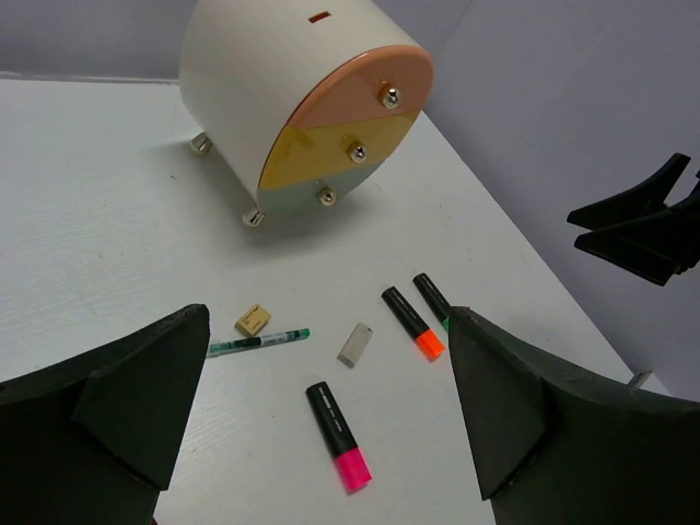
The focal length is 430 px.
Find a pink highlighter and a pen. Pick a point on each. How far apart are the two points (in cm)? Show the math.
Pink highlighter: pixel (348, 459), depth ≈ 41.0 cm
Pen: pixel (220, 349), depth ≈ 42.2 cm
Gap across the image ≈ 16.3 cm
Depth gap = 42.2 - 41.0 = 1.2 cm
Straight-line distance = √(gap across the image² + depth gap²) = √(16.3² + 1.2²) = 16.3 cm
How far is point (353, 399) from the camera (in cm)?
46.5
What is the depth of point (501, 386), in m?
0.10
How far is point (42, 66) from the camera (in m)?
0.53
